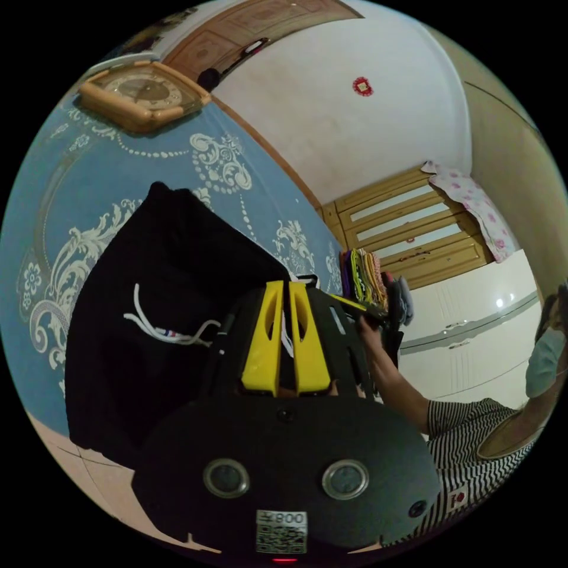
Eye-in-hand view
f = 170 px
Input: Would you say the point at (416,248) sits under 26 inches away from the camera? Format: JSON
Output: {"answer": false}
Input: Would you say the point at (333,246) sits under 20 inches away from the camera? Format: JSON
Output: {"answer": false}
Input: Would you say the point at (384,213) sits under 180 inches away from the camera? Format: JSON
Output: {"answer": true}
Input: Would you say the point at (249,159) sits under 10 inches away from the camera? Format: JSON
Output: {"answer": false}
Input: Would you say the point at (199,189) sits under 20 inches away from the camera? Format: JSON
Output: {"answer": true}
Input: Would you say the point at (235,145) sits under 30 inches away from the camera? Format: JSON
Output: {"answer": true}
